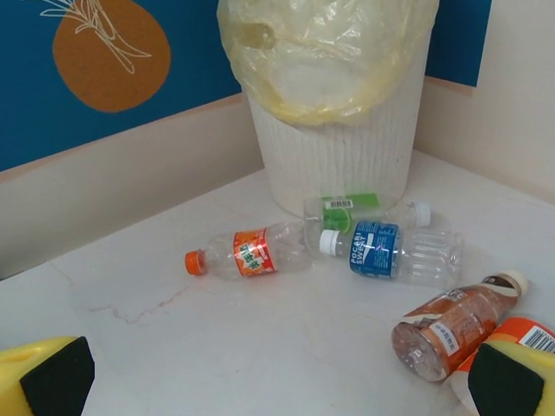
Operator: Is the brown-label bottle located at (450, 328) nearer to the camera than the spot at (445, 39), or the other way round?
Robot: the brown-label bottle located at (450, 328)
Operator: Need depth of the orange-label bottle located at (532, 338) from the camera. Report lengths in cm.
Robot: about 30.7 centimeters
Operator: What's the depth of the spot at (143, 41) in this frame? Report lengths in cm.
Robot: about 57.6 centimeters
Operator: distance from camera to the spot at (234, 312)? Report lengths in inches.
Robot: about 17.6 inches
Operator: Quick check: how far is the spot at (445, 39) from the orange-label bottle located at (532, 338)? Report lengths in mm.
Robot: about 462 millimeters
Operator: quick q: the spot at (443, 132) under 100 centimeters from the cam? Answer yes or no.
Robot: yes
